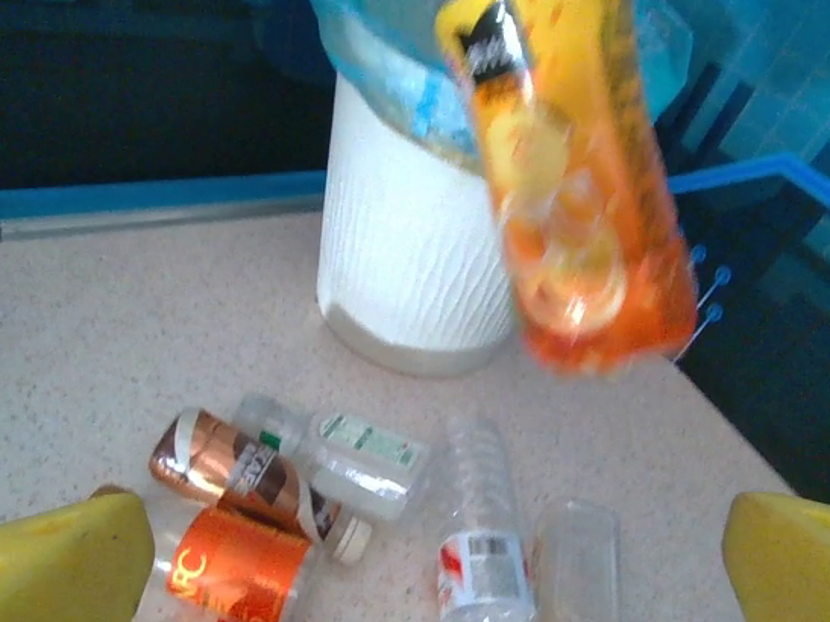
[request] what's the in-plane offset to the orange-label bottle at (537, 40) from the tool tip's line
(Unit: centimeters)
[reply] 3.0 cm right and 6.5 cm up
[request] To grab the white-labelled bottle at (487, 604), do I steer left or right?
[reply] right
[request] Where does the white-labelled bottle at (487, 604) lie vertically with respect to the gripper's line of approach, according to the wrist camera in centimeters?
[reply] 27.4 cm down
[request] What is the remaining forward travel for the fingers to reach the orange-label bottle at (537, 40) in centimeters?
[reply] about 11.8 cm
